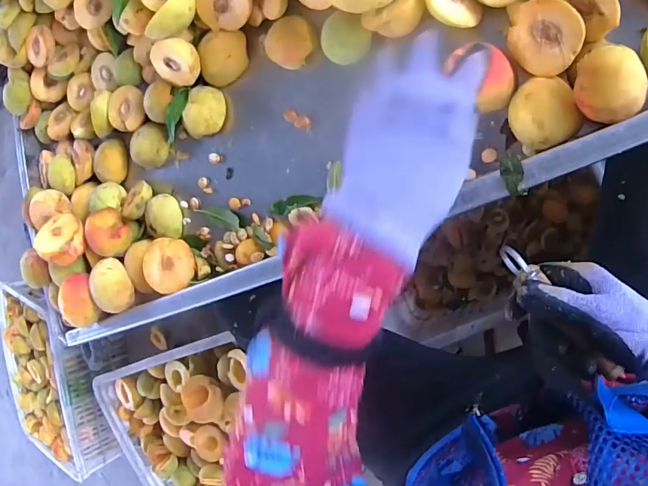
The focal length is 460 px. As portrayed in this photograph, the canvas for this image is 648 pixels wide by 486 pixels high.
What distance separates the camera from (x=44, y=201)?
54.4cm

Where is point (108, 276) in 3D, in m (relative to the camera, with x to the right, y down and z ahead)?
(-0.266, 0.046, 0.523)

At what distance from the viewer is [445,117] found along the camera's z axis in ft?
0.837

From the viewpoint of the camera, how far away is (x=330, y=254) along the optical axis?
0.260 meters

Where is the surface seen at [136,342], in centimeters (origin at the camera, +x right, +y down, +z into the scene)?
(-52.4, 27.9, 118.4)

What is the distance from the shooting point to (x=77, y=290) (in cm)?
54.6

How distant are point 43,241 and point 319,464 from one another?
0.457 metres

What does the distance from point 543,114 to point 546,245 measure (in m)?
0.265

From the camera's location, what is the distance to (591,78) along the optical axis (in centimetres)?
29.3

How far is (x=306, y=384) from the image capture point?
0.879ft

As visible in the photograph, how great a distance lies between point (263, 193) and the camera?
0.489 m

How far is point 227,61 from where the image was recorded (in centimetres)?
47.5

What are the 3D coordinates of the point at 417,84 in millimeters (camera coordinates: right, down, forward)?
(56, -97, 267)

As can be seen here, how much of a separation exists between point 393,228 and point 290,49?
284mm

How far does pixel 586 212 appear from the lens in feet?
1.738
